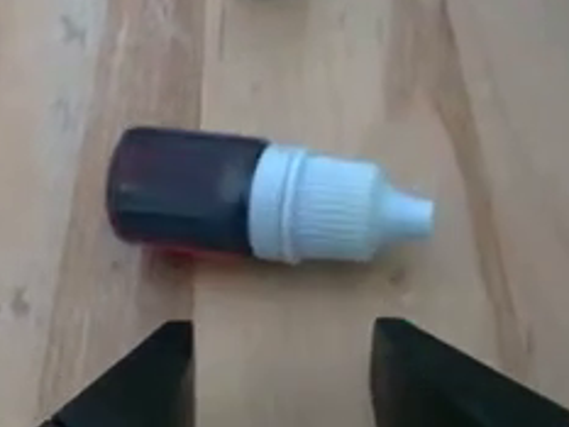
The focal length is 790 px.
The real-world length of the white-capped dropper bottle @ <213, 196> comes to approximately 0.050 meters.
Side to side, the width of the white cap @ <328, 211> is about 0.015 meters.
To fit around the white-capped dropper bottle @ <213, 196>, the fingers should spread 0.017 meters.
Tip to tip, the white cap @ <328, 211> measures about 0.027 meters.
